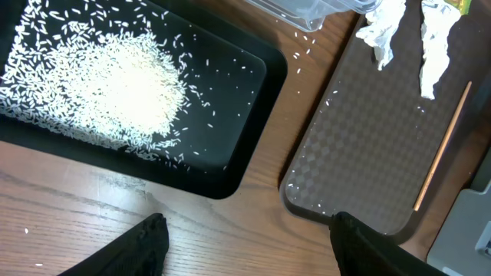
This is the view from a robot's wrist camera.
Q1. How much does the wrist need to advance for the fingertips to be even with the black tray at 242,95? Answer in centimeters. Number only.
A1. 23.3

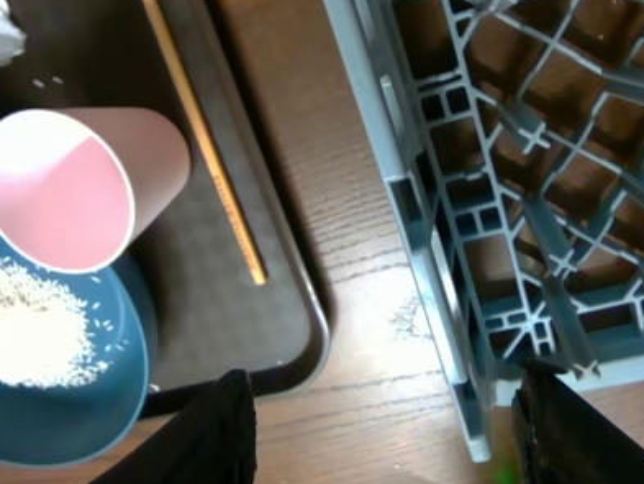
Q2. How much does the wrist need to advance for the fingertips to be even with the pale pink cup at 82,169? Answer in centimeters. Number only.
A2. 20.6

